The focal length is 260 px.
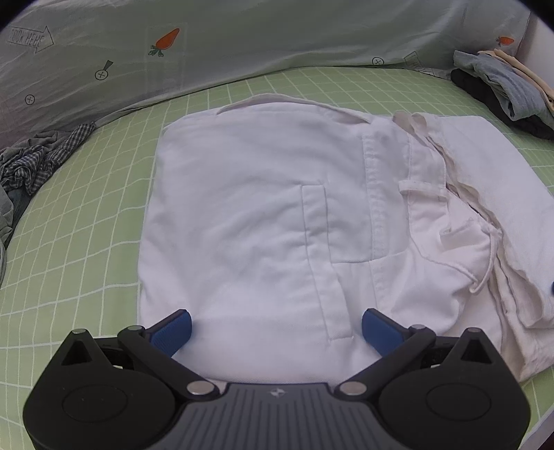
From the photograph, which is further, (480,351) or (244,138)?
(244,138)

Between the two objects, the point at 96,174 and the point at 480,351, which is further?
the point at 96,174

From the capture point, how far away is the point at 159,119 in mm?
365

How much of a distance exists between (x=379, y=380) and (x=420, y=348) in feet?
0.08

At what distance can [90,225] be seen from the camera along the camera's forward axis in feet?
0.80

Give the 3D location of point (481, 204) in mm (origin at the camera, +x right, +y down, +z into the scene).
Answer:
(217, -51, 209)

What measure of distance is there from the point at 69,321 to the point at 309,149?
25.5 cm

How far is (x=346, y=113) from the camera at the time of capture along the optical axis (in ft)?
0.60

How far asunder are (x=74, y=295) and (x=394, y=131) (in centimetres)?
31.9

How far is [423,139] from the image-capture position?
25.1 cm

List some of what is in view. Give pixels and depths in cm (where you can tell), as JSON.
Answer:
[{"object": "bed sheet", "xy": [87, 207], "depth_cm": 26.3}, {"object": "white garment", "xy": [263, 215]}, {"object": "carrot-print bedding", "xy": [242, 41], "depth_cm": 37.2}]

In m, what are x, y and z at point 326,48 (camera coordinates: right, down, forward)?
(0.107, -0.416, 0.412)

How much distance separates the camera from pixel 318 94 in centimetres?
36.3

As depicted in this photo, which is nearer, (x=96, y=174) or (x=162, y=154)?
(x=162, y=154)

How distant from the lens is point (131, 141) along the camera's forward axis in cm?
33.7

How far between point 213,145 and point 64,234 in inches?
8.69

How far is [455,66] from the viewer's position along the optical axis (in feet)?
1.35

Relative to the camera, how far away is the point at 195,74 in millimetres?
403
